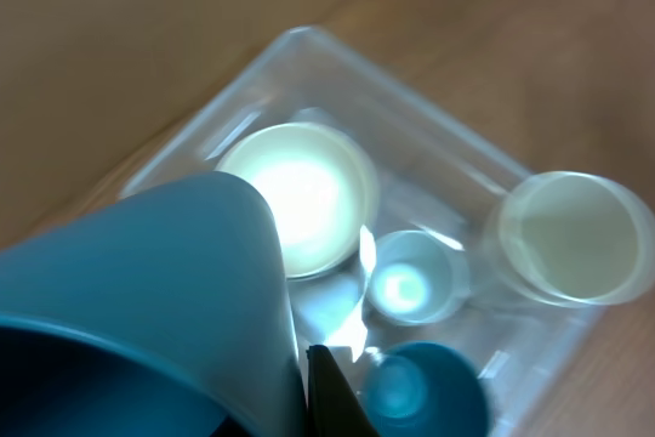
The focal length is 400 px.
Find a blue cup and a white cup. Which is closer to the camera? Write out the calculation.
Blue cup: at (425, 395), depth: about 35.1 cm
White cup: at (570, 250), depth: about 30.8 cm
Compare the depths: 30.8 < 35.1
Answer: white cup
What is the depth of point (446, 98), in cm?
53.3
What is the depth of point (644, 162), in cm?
48.4
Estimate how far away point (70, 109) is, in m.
0.432
